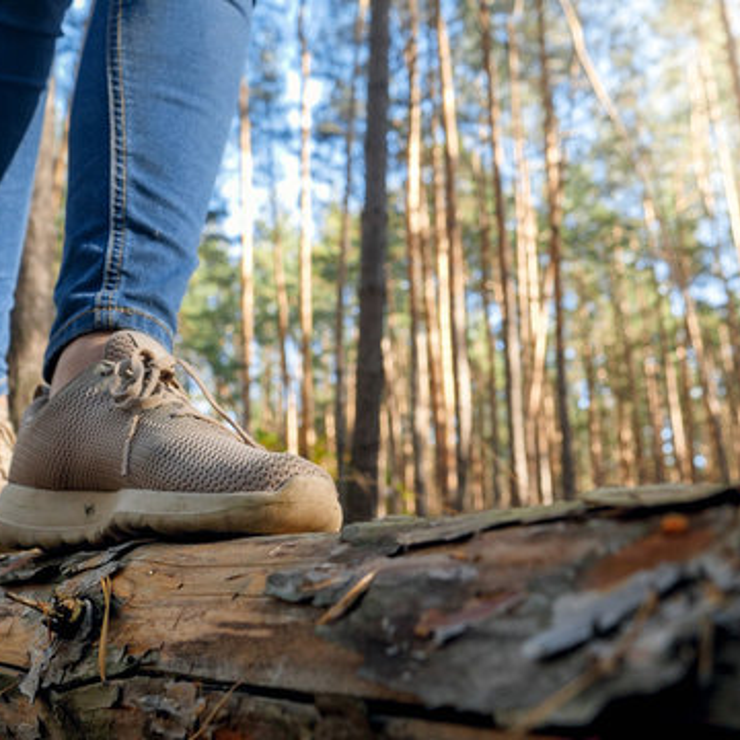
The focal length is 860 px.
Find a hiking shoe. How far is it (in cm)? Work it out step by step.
Pixel: (146, 463)
Endpoints: (15, 451), (336, 488)
Span in pixels = sqrt((336 - 15)**2 + (488 - 451)**2) = 323 px
True span ~ 23.8 cm
Distance = focal length * true span / span in pixels = 860 * 23.8 / 323 = 63.4 cm
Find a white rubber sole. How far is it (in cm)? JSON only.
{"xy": [161, 514], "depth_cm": 58.8}
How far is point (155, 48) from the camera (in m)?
0.679
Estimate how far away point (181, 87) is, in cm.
69.6
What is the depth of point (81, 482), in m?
0.664
